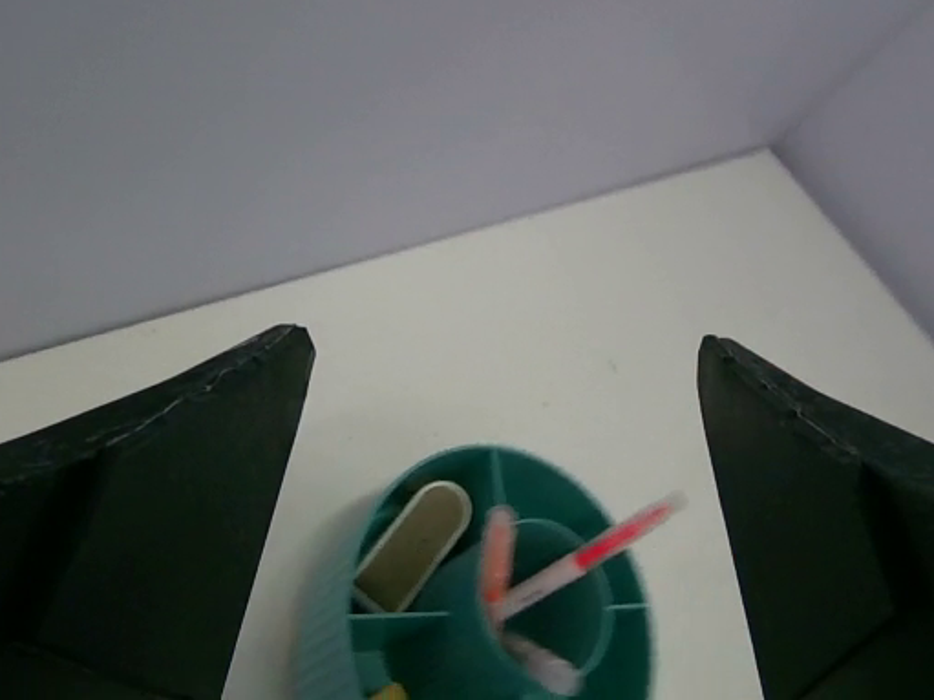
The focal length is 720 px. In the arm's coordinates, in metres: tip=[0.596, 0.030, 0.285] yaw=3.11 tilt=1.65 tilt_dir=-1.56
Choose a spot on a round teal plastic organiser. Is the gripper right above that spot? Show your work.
Round teal plastic organiser: pixel (337, 627)
Spot straight below the gripper: (229, 668)
Offset right in the image ≈ 0.022 m
Offset up in the image ≈ -0.003 m
Image right, in the arm's axes = (cos(yaw), sin(yaw)) = (cos(3.11), sin(3.11)) = (-1.000, 0.032)
Image up, in the arm's axes = (-sin(yaw), cos(yaw)) = (-0.032, -1.000)
Move = offset right × image right + offset up × image up = 0.022 × (-1.000, 0.032) + (-0.003) × (-0.032, -1.000) = (-0.022, 0.004) m
Goal = tip + move = (0.596, 0.030) + (-0.022, 0.004) = (0.574, 0.034) m
Distance to move = √((-0.022)² + 0.004²) = 0.022 m
Lined up (within 0.02 m)? 0.022 ≥ 0.02, so no
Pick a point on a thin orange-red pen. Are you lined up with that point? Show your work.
Thin orange-red pen: pixel (583, 558)
Spot straight below the gripper: (229, 668)
Offset right in the image ≈ 0.111 m
Offset up in the image ≈ 0.030 m
Image right, in the arm's axes = (cos(yaw), sin(yaw)) = (cos(3.11), sin(3.11)) = (-1.000, 0.032)
Image up, in the arm's axes = (-sin(yaw), cos(yaw)) = (-0.032, -1.000)
Move = offset right × image right + offset up × image up = 0.111 × (-1.000, 0.032) + 0.030 × (-0.032, -1.000) = (-0.112, -0.026) m
Goal = tip + move = (0.596, 0.030) + (-0.112, -0.026) = (0.484, 0.004) m
Distance to move = √((-0.112)² + (-0.026)²) = 0.115 m
Lined up (within 0.02 m)? 0.115 ≥ 0.02, so no
